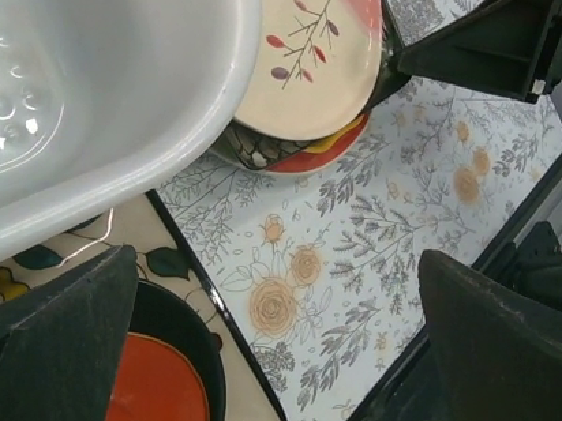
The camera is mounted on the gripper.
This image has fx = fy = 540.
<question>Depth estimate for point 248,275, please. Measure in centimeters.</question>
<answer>Approx. 37.0 centimeters.</answer>
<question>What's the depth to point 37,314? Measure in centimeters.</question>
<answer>Approx. 9.4 centimeters.</answer>
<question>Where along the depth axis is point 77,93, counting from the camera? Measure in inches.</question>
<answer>Approx. 11.9 inches.</answer>
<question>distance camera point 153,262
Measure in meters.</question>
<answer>Approx. 0.316 meters.</answer>
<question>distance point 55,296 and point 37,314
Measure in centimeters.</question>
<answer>Approx. 1.0 centimeters.</answer>
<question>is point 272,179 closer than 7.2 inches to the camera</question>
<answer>No.</answer>
